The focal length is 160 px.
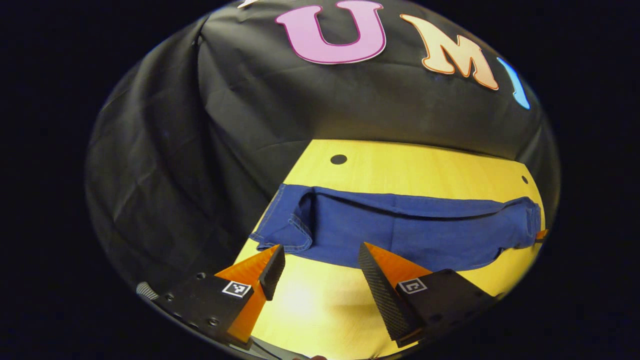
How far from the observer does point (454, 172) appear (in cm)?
37.8

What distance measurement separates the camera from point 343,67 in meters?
0.364

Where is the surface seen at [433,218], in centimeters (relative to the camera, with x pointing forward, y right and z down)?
(28.9, 25.9, 9.2)

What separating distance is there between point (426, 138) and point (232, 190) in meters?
0.866

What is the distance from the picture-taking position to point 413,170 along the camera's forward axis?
0.424 m

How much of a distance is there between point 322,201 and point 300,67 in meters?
0.482

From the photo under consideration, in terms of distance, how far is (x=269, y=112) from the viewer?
57.3 centimetres

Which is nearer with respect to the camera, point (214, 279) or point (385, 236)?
point (214, 279)

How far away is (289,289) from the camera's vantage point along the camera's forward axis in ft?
0.791

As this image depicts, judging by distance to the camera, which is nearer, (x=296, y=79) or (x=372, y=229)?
(x=372, y=229)

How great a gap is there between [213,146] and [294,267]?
65.5 centimetres

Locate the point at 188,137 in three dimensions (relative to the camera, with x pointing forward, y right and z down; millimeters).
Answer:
(443, -513, -203)

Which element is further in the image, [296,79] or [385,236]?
[296,79]

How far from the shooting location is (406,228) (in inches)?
11.59

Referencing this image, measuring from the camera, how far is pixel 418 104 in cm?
38.5

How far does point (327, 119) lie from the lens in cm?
55.4

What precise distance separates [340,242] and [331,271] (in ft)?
0.230

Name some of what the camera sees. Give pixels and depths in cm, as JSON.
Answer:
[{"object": "blue denim jeans", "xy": [400, 230], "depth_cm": 29.4}, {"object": "yellow wooden table", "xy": [415, 165], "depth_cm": 43.8}]
